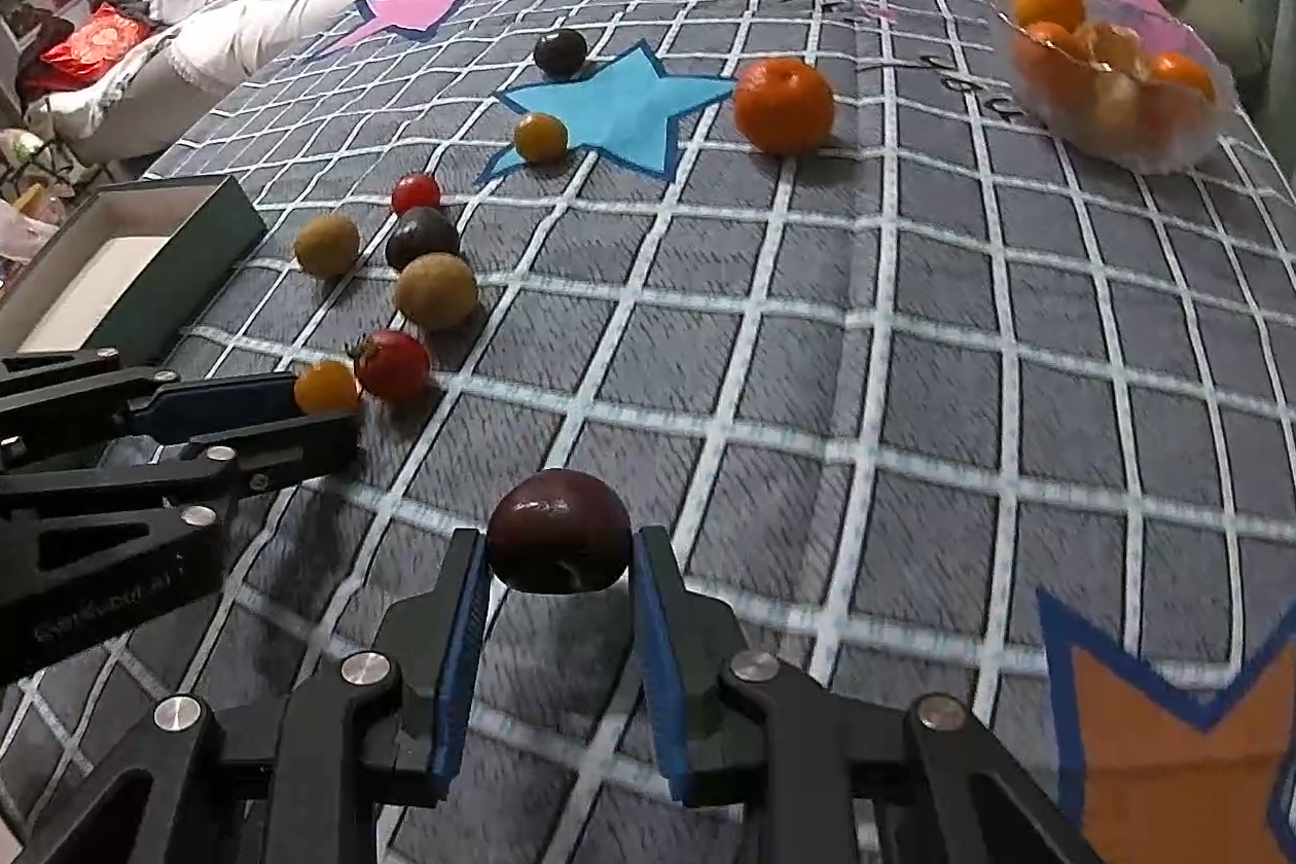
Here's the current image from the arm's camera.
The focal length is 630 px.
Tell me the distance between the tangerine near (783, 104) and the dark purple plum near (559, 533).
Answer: 172 millimeters.
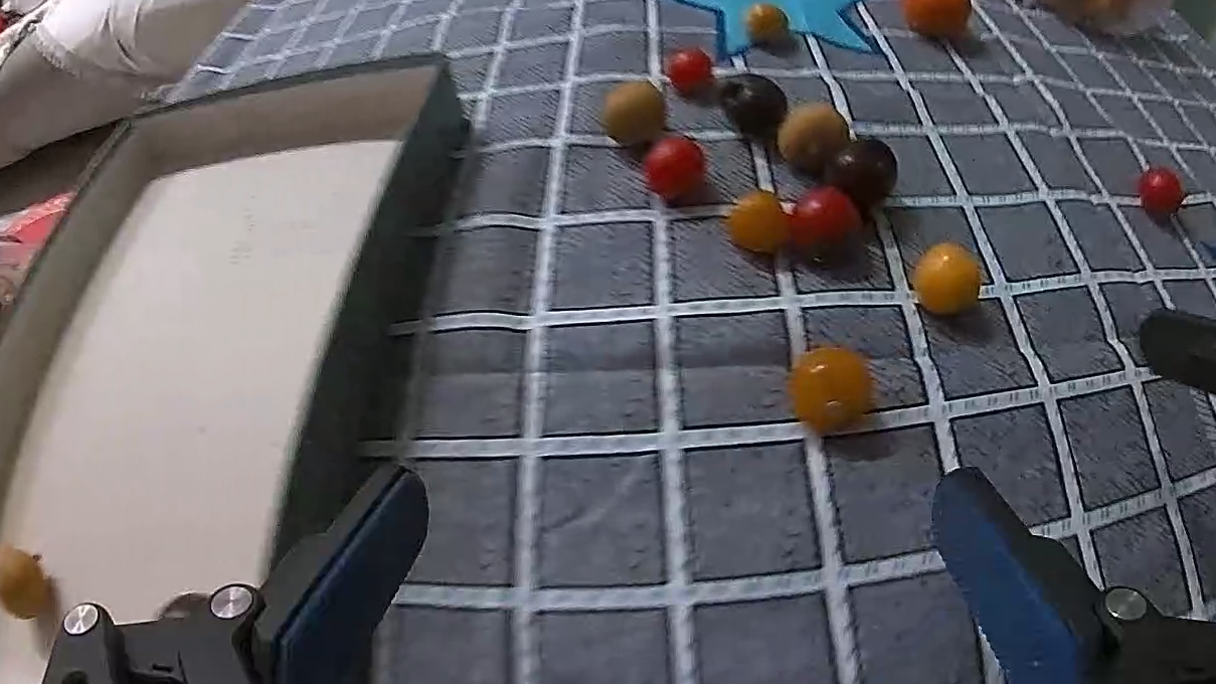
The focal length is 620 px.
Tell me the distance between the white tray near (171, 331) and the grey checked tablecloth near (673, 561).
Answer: 210 millimeters.
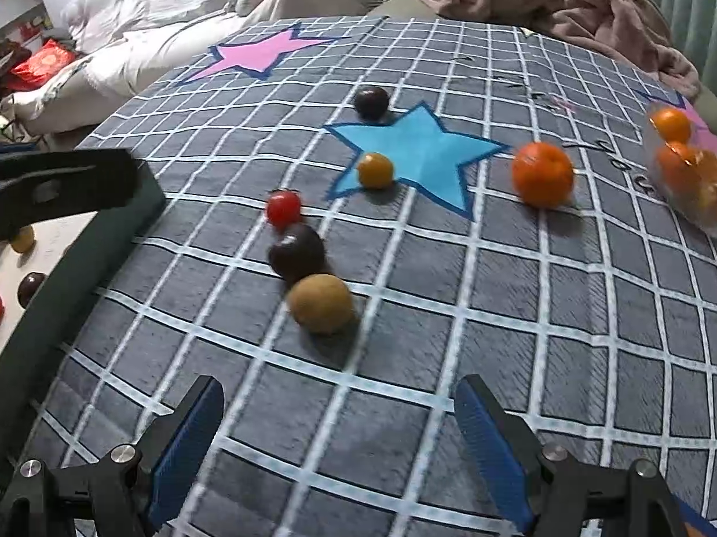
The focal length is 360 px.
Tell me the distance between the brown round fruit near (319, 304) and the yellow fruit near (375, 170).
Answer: 94 millimeters.
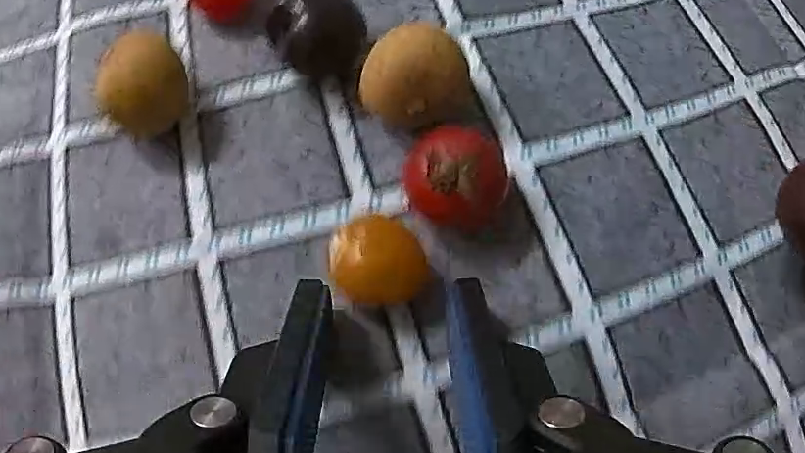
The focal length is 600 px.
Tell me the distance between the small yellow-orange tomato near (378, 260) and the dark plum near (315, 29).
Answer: 62 millimeters.
